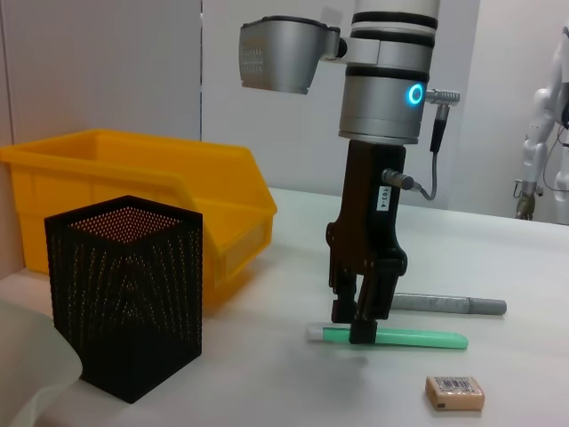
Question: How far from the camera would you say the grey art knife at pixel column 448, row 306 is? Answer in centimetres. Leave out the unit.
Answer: 48.4

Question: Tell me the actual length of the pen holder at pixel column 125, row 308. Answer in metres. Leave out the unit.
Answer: 0.140

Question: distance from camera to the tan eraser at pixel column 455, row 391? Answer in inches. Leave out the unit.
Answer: 13.9

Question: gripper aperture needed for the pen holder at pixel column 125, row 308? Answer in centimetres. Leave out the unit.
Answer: 9.8

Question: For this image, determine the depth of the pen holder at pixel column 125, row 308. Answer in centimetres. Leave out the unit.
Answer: 32.4

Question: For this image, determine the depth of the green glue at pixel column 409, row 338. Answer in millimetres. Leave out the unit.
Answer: 423

